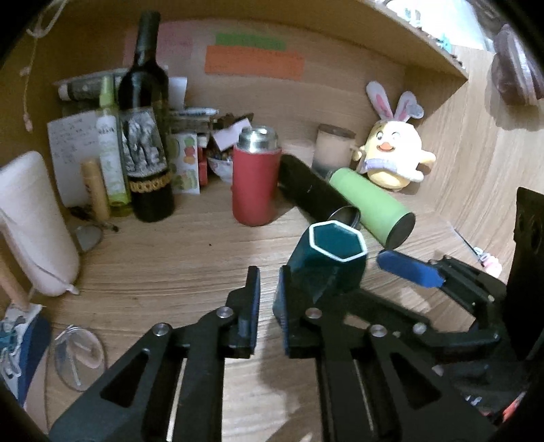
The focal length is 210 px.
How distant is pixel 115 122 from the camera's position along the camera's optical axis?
0.198 meters

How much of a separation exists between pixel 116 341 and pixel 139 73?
0.939 ft

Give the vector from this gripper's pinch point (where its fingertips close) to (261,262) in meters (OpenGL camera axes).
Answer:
(-0.012, -0.014, -0.108)

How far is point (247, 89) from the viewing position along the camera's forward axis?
370 millimetres

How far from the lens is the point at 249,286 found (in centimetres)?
10.0

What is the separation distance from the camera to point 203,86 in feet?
1.116

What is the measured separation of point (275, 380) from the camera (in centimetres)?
13.0

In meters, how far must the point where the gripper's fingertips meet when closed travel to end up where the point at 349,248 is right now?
0.067

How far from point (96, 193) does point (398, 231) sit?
44.6 centimetres

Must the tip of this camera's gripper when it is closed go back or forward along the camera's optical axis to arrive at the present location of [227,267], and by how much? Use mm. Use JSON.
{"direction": "forward", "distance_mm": 96}

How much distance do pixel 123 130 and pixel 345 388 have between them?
11.52 inches

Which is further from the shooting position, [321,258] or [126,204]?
[126,204]

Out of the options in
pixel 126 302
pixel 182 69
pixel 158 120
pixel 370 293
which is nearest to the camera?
pixel 370 293

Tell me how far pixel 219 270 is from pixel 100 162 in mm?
237

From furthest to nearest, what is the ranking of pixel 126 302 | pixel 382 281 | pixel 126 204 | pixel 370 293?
pixel 126 204, pixel 382 281, pixel 126 302, pixel 370 293

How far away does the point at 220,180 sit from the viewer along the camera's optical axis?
0.404 metres

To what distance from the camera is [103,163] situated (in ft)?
0.724

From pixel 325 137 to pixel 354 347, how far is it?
1.396 ft

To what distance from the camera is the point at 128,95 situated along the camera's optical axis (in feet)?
0.548

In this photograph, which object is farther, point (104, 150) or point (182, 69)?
point (182, 69)

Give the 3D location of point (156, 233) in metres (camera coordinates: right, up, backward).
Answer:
(-0.159, -0.017, -0.255)

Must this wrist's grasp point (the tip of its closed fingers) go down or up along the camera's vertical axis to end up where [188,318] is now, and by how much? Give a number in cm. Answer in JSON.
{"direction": "down", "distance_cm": 5.5}

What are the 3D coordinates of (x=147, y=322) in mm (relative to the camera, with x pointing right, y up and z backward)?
(-116, -94, -152)

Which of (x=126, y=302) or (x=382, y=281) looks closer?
(x=126, y=302)

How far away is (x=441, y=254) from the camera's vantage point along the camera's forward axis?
0.277m

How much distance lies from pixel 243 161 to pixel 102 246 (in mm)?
225

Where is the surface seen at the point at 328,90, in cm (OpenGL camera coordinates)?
(13.2, 30.7, -40.9)
